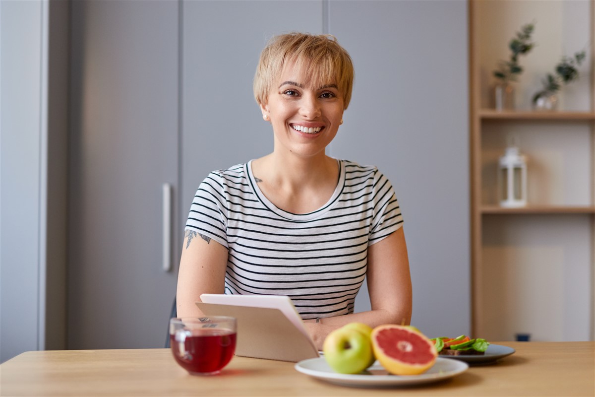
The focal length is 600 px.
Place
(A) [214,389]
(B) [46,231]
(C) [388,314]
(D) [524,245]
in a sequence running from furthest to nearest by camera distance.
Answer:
(D) [524,245], (B) [46,231], (C) [388,314], (A) [214,389]

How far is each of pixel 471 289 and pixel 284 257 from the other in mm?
1483

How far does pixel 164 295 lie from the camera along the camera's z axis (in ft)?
8.28

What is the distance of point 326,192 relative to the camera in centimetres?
160

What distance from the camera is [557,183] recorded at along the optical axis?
296 centimetres

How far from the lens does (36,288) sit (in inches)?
90.2

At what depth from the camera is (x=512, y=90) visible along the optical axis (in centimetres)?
289

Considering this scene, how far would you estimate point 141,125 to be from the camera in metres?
2.55

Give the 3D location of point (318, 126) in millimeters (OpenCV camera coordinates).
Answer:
(54, -183, 1528)

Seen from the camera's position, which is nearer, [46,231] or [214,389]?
[214,389]

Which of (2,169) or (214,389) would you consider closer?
(214,389)

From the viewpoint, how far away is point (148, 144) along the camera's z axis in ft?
8.37

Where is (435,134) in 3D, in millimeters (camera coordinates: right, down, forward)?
(604, -282, 2623)

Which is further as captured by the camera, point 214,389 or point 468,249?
point 468,249

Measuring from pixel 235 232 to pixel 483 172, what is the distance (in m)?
1.79

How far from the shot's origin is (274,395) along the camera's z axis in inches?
30.1

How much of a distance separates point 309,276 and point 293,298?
0.24 feet

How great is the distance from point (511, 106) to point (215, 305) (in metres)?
2.32

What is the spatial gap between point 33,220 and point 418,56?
5.70 feet

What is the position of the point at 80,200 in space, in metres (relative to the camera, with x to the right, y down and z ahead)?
(-0.92, 0.01, 2.52)

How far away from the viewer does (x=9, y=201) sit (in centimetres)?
230

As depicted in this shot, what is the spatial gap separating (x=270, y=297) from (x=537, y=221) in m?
2.41

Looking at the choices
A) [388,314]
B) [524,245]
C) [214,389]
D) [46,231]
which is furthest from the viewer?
[524,245]
